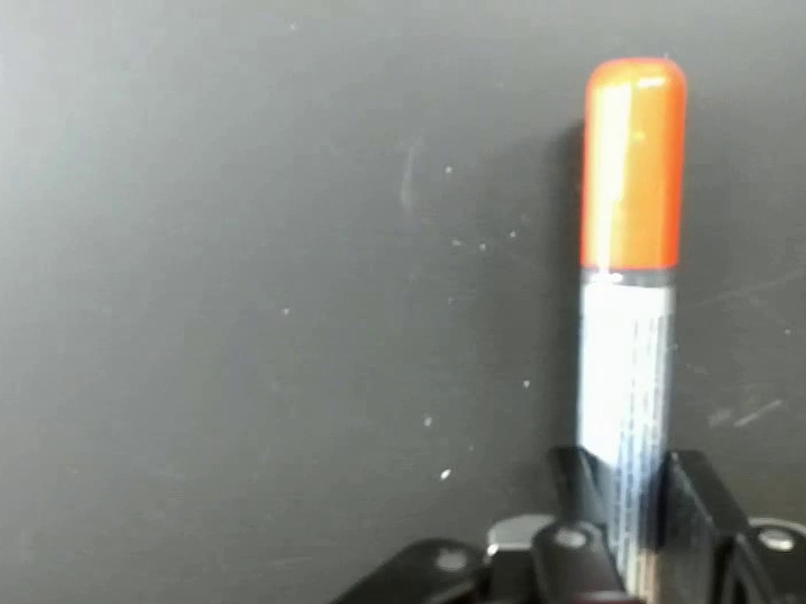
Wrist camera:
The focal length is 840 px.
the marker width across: 1.8 centimetres
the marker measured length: 9.1 centimetres
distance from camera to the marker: 15.7 centimetres
